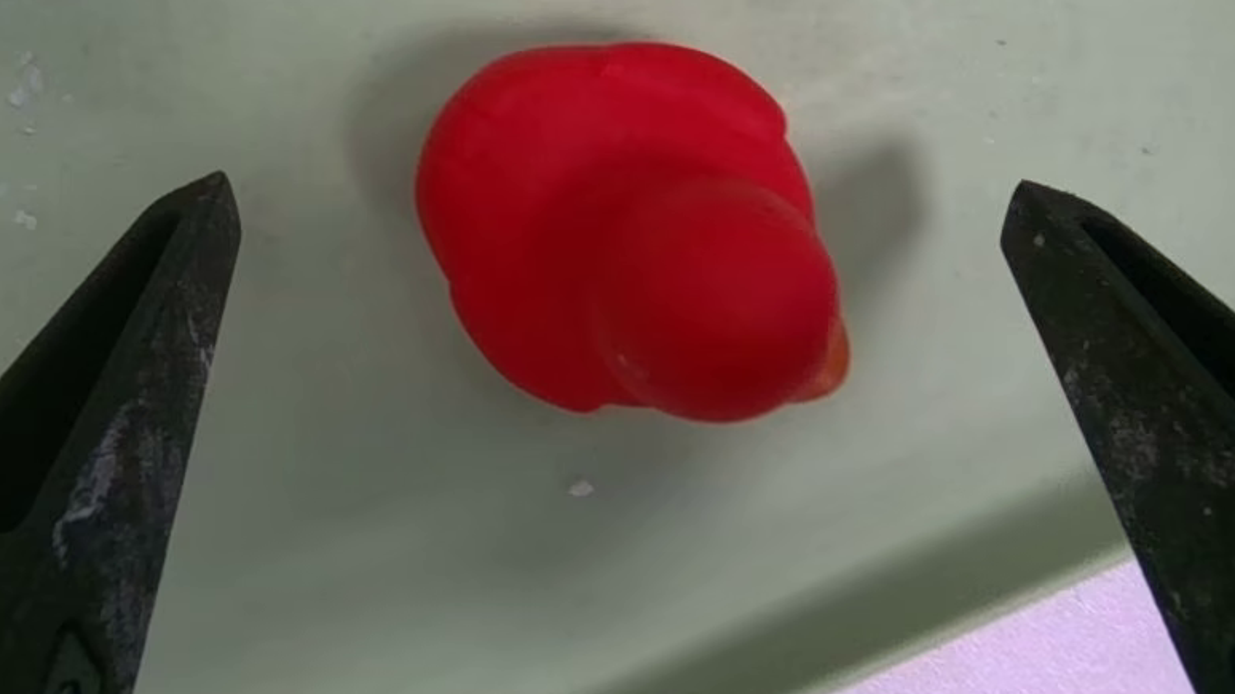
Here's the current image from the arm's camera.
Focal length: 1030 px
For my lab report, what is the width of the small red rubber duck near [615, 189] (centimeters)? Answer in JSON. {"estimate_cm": 4.4}
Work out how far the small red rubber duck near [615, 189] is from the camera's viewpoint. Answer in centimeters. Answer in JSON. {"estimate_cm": 11.5}
